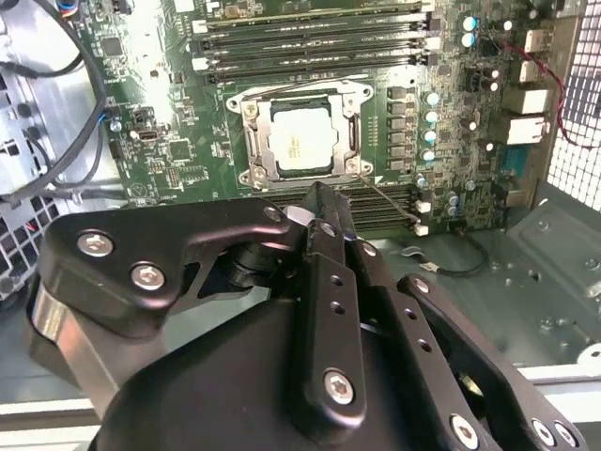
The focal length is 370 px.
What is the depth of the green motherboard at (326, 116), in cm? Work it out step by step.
Physical size ≈ 28.4 cm
Opposite edges: (108, 116), (505, 116)
Size in the image = 505 − 108 = 397 px
Depth = focal length × physical size ÷ size in the image = 370 × 28.4 ÷ 397 = 26.5 cm
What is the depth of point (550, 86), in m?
0.238
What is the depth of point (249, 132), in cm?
26.9
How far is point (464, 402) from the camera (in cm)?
7.1
